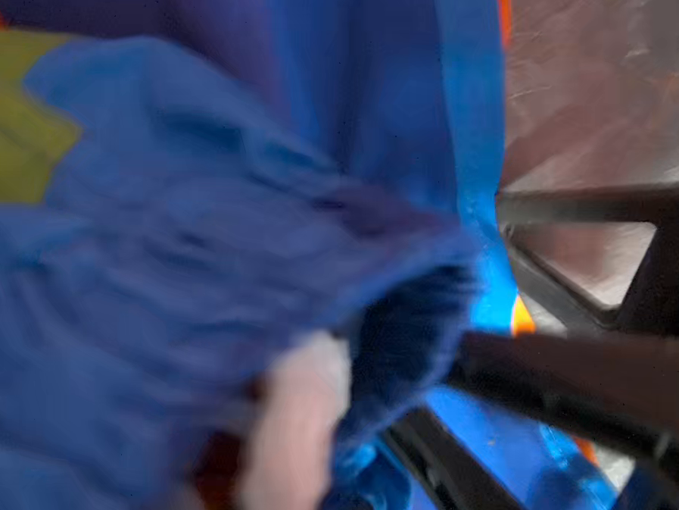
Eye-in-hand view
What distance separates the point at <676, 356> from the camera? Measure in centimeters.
Its depth is about 8.1 centimeters.
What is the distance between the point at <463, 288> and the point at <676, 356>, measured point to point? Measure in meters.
My estimate is 0.034 meters.
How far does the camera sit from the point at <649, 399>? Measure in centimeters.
About 7.5 centimeters.
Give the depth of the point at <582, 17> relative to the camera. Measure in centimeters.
About 19.3 centimeters.
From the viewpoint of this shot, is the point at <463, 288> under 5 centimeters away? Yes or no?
no
